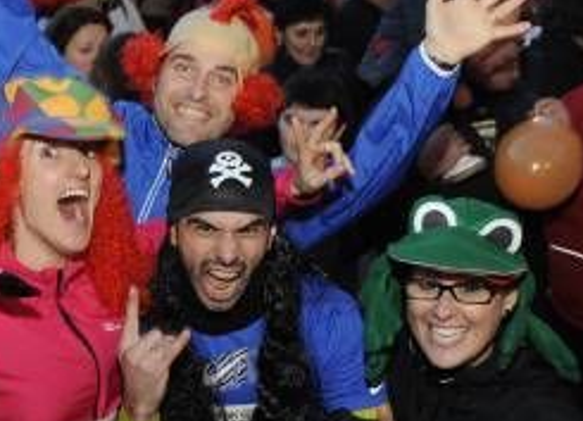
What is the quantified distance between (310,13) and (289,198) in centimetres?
260

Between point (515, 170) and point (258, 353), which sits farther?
point (515, 170)

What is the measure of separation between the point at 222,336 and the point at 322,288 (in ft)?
1.01

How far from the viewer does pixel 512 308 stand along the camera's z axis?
2723mm

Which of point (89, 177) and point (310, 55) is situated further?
point (310, 55)

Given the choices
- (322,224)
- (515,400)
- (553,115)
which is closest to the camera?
(515,400)

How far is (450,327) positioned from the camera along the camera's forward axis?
268 cm

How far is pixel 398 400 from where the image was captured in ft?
9.20

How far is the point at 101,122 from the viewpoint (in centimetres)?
270

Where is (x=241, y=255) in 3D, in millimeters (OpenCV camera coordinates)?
(-125, 111, 2667)

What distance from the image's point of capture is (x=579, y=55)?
5.15 m

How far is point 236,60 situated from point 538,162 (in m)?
1.15

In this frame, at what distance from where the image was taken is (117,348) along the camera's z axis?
8.67 feet

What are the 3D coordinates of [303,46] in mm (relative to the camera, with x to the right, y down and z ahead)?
(56, -855, 5662)

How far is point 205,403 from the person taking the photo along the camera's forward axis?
2.64m

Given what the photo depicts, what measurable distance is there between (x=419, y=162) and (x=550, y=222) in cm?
55

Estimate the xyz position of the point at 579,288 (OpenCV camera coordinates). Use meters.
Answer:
(1.05, 0.29, 4.20)

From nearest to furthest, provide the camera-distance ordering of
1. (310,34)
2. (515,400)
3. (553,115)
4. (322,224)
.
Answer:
(515,400) → (322,224) → (553,115) → (310,34)

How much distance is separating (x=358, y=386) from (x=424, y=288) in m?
0.30

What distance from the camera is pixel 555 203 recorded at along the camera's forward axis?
13.2ft

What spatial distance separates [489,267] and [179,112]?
3.99 ft

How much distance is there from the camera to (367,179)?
332 cm

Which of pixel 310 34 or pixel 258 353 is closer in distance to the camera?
pixel 258 353
